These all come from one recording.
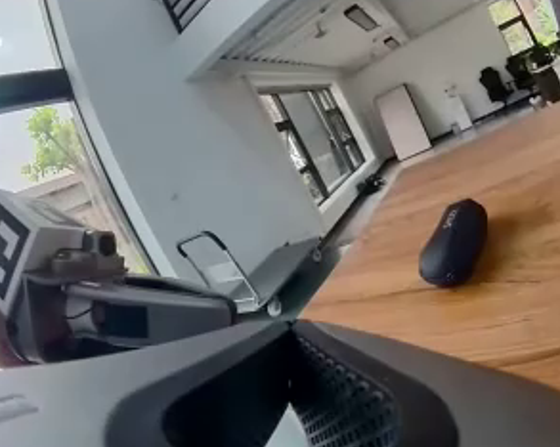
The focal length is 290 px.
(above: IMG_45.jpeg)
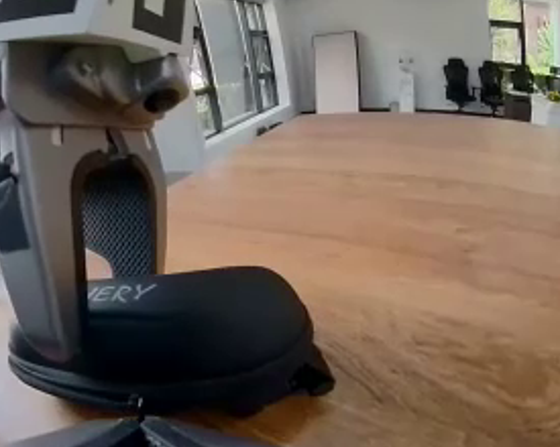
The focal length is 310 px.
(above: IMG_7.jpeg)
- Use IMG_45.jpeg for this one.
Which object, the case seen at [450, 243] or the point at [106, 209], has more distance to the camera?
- The point at [106, 209]
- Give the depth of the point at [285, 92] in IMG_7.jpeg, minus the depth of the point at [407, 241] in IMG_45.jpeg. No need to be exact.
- 5.3m
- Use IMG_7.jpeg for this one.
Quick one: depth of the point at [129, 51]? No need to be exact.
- Roughly 0.1m
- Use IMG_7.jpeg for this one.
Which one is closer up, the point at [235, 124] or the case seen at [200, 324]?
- The case seen at [200, 324]
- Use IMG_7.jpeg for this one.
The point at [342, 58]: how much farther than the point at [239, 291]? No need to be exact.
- Roughly 5.4m
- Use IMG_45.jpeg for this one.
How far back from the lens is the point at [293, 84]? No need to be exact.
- Roughly 4.6m
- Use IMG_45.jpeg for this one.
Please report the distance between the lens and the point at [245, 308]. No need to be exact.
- Roughly 2.2m
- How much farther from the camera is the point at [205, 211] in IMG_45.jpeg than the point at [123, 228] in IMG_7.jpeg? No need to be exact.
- 2.6m
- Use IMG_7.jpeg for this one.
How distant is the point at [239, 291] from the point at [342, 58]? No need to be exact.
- Roughly 6.2m
